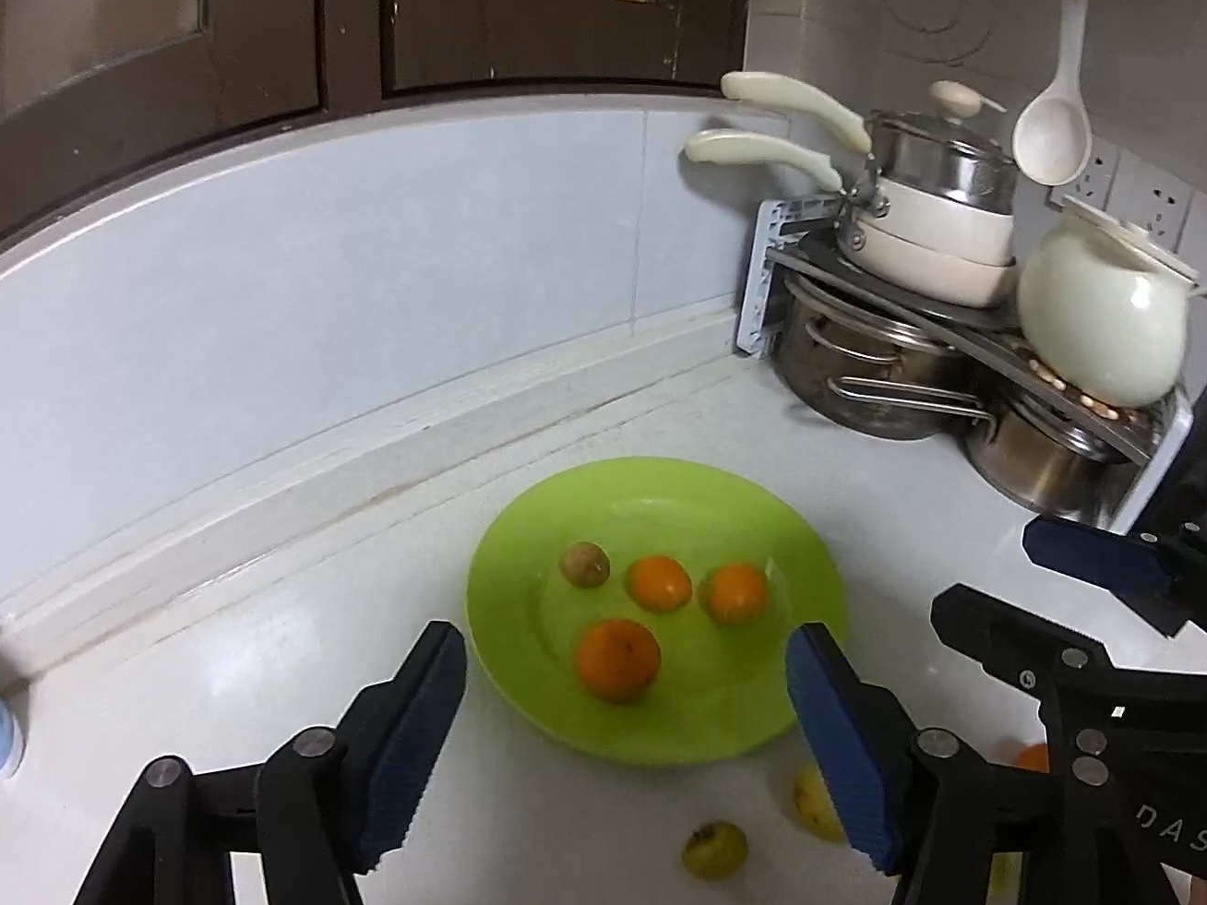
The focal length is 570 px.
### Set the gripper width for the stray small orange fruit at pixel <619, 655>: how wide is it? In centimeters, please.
4 cm

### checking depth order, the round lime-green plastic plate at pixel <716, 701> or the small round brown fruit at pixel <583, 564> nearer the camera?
the round lime-green plastic plate

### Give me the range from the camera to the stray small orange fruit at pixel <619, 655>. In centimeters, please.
26 cm

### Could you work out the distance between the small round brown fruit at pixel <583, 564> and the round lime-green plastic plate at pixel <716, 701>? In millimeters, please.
109 mm

